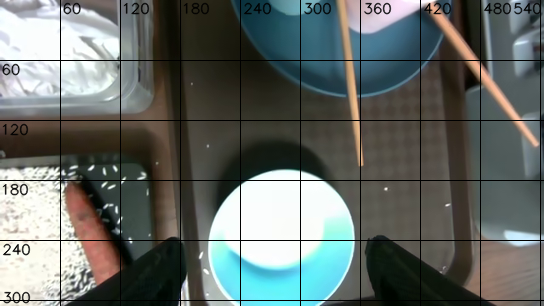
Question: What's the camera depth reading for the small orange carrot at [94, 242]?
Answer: 219 mm

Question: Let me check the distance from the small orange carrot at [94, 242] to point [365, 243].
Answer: 247 mm

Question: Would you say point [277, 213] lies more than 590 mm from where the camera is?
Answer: No

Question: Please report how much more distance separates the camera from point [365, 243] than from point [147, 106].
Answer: 40 mm

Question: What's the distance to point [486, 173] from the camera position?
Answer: 289 mm

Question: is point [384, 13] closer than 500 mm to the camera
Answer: Yes

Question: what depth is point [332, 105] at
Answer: 278 mm

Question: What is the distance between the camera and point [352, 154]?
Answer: 282 mm

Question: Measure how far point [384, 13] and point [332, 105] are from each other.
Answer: 91 mm

